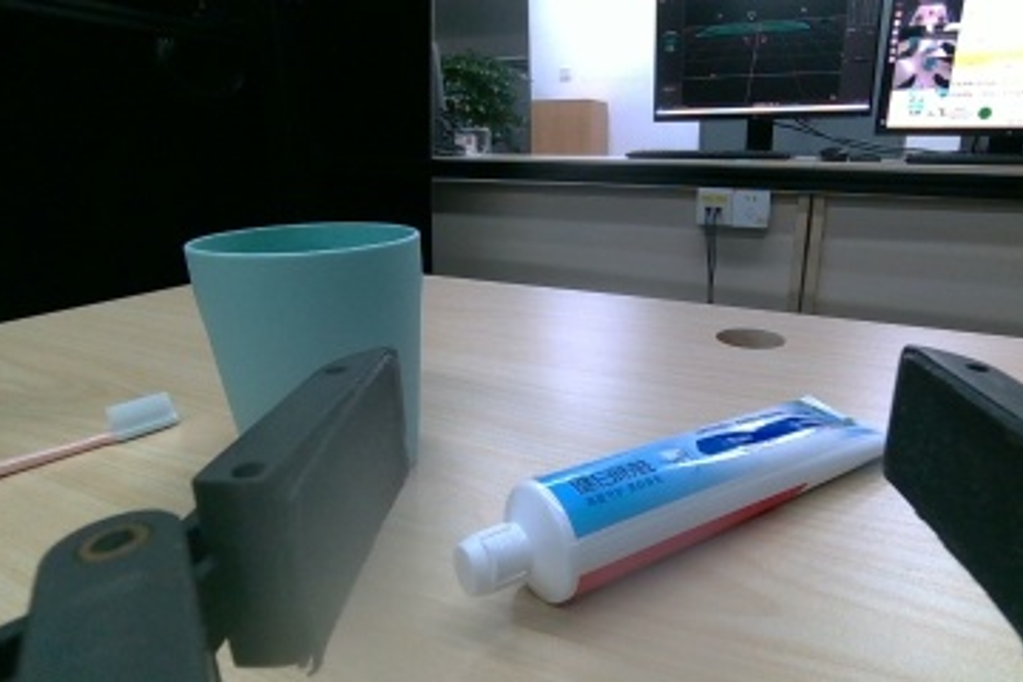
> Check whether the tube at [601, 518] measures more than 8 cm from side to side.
No
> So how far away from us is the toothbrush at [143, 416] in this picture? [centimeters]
Estimated at 30.1 cm.
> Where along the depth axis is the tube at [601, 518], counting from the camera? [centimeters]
I'd estimate 18.3 cm.
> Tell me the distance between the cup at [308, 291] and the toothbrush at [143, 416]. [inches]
6.4 in or so.
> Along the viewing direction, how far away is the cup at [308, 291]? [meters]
Estimated at 0.211 m.
